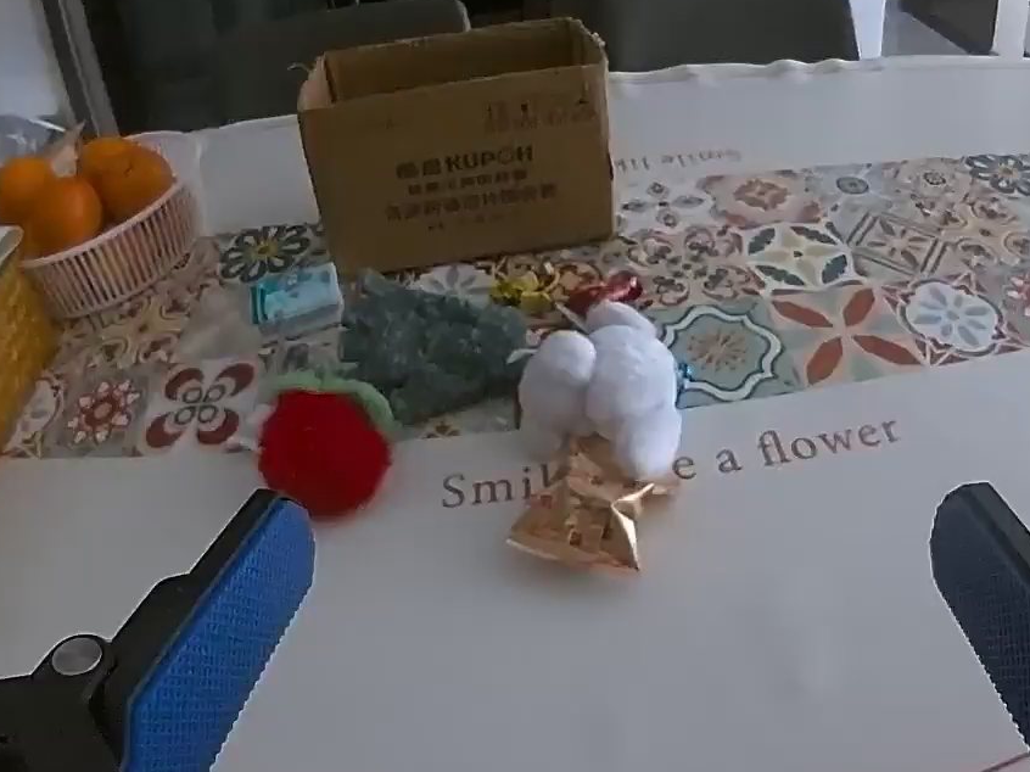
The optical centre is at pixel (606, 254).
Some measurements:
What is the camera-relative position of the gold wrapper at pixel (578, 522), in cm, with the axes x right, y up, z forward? [-2.0, -12.3, 35.9]
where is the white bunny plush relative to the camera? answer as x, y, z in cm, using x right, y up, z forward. [-0.8, -5.7, 40.6]
